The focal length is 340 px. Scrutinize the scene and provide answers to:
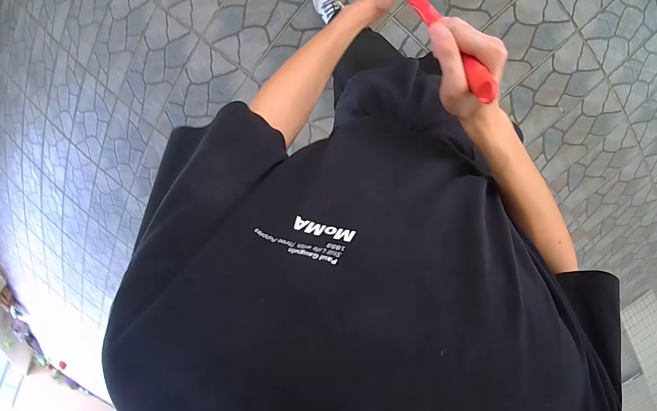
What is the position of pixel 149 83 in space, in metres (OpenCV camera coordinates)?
(-0.949, -0.590, 1.506)

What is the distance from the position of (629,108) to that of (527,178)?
168.5 centimetres

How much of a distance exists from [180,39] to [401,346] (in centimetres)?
162.7

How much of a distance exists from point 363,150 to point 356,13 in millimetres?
220

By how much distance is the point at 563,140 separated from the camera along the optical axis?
1.42 meters

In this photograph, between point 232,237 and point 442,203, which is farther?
point 442,203

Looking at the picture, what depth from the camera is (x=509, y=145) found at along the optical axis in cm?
32.7

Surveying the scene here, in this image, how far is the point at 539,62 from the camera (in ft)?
4.00

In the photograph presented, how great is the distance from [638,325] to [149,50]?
4139 mm

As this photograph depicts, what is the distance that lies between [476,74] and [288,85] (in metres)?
0.21

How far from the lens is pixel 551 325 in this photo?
21.2 centimetres

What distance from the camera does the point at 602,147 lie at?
1.40 metres

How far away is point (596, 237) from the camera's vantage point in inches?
70.01

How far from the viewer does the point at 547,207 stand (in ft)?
1.10

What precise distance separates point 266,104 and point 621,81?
1786 mm

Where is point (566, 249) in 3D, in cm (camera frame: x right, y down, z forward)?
(28.4, 6.0, 33.9)

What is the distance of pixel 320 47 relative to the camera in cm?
39.4

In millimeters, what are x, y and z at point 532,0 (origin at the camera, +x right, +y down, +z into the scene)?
(824, -855, 1043)

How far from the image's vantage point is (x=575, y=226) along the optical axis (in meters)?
1.75
